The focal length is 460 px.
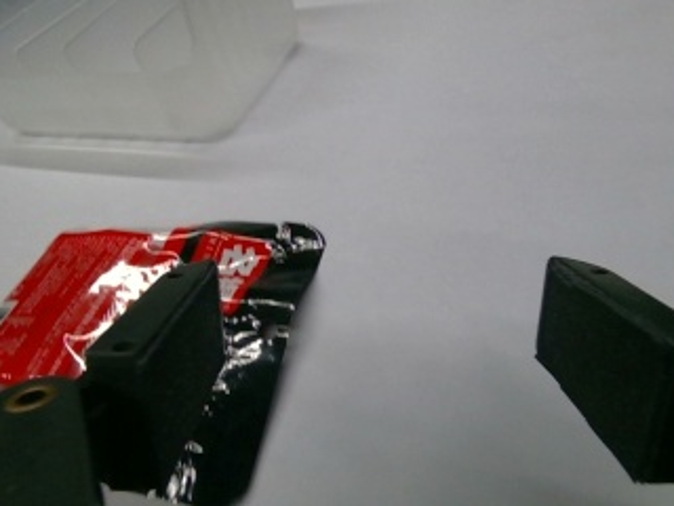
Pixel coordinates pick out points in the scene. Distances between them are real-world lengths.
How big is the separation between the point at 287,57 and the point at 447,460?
0.282 meters

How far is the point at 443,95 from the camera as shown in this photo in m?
0.251

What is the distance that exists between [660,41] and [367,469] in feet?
0.844

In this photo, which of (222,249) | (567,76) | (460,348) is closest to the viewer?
(460,348)

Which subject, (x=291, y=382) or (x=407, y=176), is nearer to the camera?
(x=291, y=382)

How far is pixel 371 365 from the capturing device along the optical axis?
161mm

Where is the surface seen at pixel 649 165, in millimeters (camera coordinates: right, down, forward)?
(130, -36, 187)

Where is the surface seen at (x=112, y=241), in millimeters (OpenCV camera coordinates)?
(-113, -6, 231)

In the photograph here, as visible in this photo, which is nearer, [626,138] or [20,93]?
[626,138]

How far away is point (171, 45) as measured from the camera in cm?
23.8

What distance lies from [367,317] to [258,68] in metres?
0.194

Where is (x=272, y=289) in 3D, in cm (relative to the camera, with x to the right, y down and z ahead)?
(-2.7, 1.5, 19.1)

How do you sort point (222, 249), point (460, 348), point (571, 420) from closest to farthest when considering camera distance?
point (571, 420), point (460, 348), point (222, 249)

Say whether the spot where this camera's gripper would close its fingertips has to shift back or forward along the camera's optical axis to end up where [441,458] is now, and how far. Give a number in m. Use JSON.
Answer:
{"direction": "forward", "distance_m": 0.025}

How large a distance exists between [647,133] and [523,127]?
52mm

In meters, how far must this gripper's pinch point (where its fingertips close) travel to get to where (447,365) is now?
0.060

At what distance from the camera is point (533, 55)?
10.00 inches

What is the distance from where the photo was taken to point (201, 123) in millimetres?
277

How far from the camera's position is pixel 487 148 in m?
0.216

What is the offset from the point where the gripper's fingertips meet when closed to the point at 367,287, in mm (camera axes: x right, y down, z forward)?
(2, 7, 71)

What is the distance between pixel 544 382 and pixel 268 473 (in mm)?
92

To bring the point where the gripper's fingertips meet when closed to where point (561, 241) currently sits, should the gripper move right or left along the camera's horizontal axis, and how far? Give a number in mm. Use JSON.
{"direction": "right", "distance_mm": 76}

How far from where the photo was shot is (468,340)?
15.9 cm

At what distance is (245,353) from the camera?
0.567 ft

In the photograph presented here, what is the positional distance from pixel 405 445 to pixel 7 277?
0.752 feet

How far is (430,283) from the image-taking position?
0.177m

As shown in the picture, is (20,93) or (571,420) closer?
(571,420)
